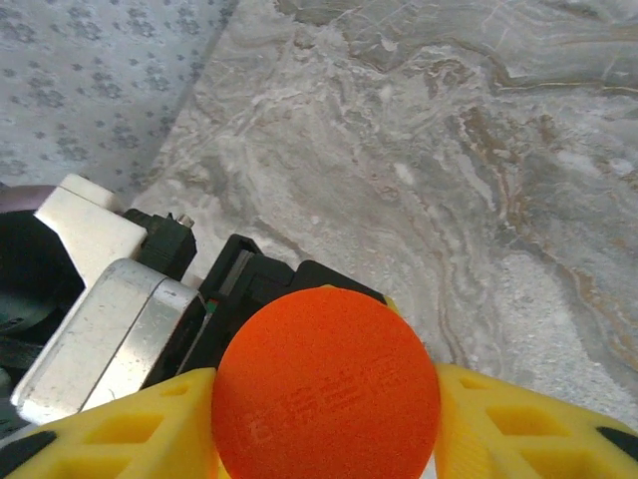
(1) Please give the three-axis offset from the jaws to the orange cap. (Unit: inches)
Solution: Right by 0.0 in, up by 0.4 in and back by 0.3 in.
